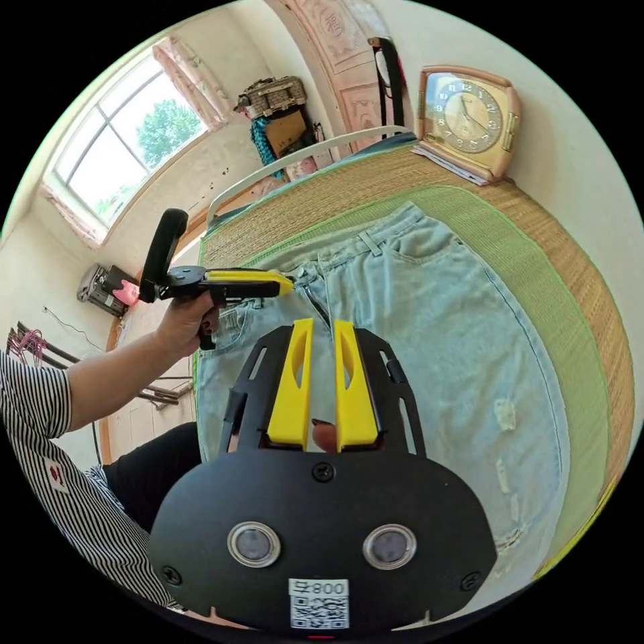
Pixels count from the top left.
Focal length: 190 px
Along the viewing direction, how far away is the surface at <321, 346>? Round it.
10 in
Along the viewing direction, how far away is the surface at <363, 291>? Round it.
11 in
Along the viewing direction, how far away is the surface at <307, 203>? Round it.
17 in
Along the viewing direction, how far away is the surface at <192, 299>? Round it.
8 in
Along the viewing direction, how far away is the surface at <378, 301>? Round it.
11 in
Along the viewing direction, how far away is the surface at <406, 292>? Round it.
10 in
Is the surface at <359, 417> in excess of 1 in from the lens?
yes
What's the spatial distance between the surface at <378, 301> and the surface at <363, 291>? Round it.
1 in
